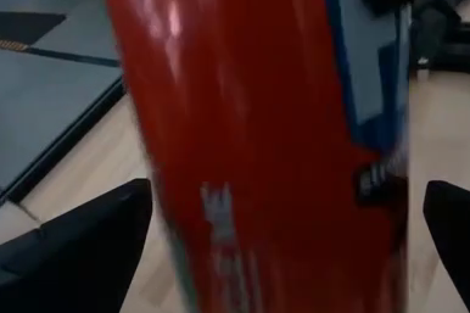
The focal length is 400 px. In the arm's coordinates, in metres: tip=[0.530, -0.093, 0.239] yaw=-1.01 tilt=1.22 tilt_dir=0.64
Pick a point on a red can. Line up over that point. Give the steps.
Red can: pixel (242, 91)
Going straight down, the gripper lands at: (292, 199)
Error right in the picture ≈ -0.002 m
Error up in the picture ≈ -0.011 m (measured parallel to the ground, though from here the point appears above the landing spot)
Picture right, in the arm's axes = (cos(yaw), sin(yaw)) = (cos(-1.01), sin(-1.01)) = (0.532, -0.847)
Picture up, in the arm's axes = (-sin(yaw), cos(yaw)) = (0.847, 0.532)
Move = error right × picture right + error up × picture up = -0.002 × (0.532, -0.847) + (-0.011) × (0.847, 0.532) = (-0.010, -0.004) m
New position = tip + move = (0.530, -0.093) + (-0.010, -0.004) = (0.520, -0.097) m
Length of the move = √((-0.010)² + (-0.004)²) = 0.011 m
Already lined up (within 0.02 m)? 0.011 < 0.02, so yes
